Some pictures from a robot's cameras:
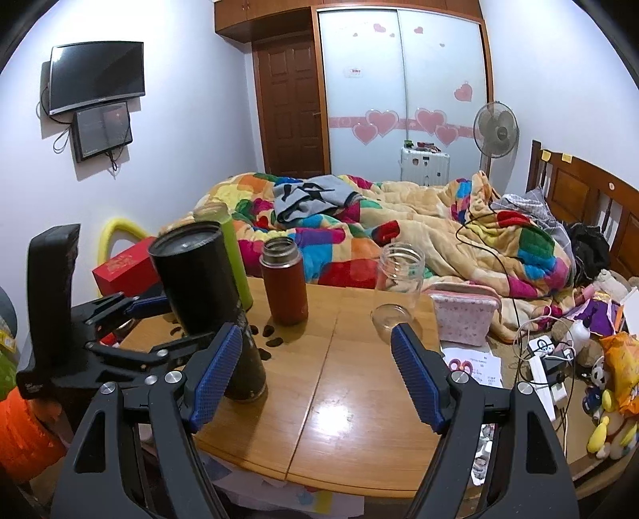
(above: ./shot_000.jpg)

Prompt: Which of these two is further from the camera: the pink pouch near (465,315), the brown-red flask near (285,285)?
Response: the pink pouch

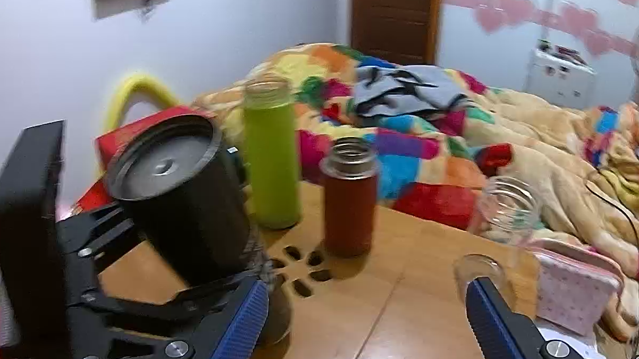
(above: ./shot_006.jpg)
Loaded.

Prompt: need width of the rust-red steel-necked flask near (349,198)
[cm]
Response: approximately 5.6 cm

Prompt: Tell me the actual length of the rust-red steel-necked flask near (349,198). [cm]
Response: approximately 14.0 cm

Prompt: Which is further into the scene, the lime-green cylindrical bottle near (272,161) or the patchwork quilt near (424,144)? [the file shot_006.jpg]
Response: the patchwork quilt

